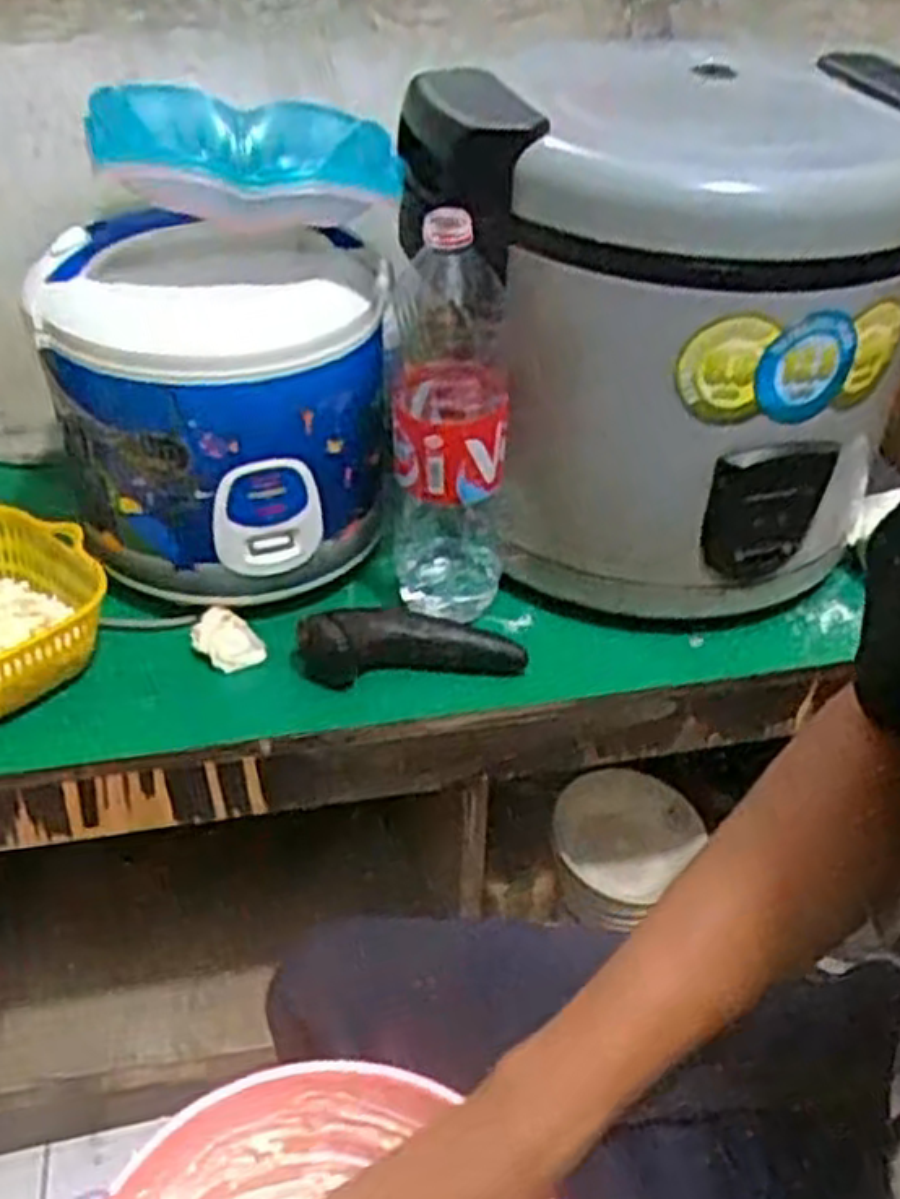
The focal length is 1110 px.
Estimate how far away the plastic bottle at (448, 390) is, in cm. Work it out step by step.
Edge pixels: (448, 207), (448, 621)
Actual size ≈ 31.1 cm
Size in the image = 621 - 207 = 414 px
Depth = focal length · actual size / size in the image = 1110 · 31.1 / 414 = 83.4 cm
